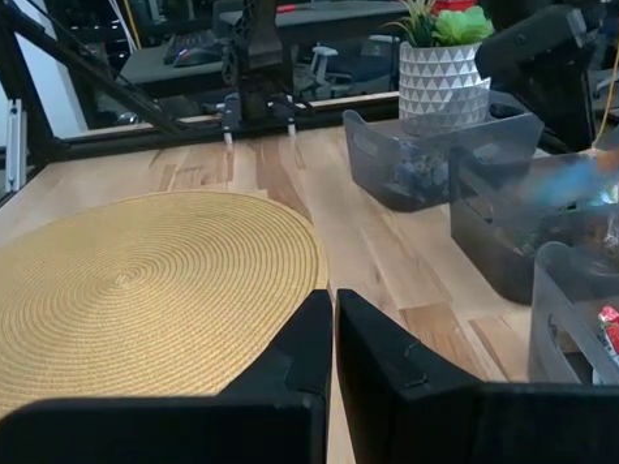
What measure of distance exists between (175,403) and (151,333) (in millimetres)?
307

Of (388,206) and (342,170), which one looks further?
(342,170)

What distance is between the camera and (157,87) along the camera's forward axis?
1.004 metres

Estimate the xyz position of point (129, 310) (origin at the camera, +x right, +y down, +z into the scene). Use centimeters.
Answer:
(-14.7, 6.4, 33.7)

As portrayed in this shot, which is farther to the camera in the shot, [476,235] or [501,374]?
[476,235]

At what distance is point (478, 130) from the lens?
427mm

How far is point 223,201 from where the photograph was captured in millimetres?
503

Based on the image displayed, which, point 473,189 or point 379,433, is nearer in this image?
point 379,433

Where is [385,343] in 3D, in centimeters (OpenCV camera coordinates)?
(1.3, 1.9, 7.4)

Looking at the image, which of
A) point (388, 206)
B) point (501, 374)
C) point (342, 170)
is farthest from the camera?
point (342, 170)

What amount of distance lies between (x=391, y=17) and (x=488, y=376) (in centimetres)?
104.9

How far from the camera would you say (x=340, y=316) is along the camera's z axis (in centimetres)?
8.9

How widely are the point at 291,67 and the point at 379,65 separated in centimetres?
296.8

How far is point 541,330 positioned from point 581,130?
0.547 ft

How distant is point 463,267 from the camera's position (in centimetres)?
36.2

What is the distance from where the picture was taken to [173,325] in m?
0.320

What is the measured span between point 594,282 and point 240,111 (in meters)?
0.578

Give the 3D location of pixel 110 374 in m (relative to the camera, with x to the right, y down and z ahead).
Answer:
(-0.136, 0.097, 0.280)

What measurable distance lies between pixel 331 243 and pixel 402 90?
34.1 cm

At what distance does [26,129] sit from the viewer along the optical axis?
65.4cm

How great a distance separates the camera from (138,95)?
26.46 inches

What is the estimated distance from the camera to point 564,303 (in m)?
0.208

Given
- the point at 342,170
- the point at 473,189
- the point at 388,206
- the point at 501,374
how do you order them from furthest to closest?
1. the point at 342,170
2. the point at 388,206
3. the point at 473,189
4. the point at 501,374
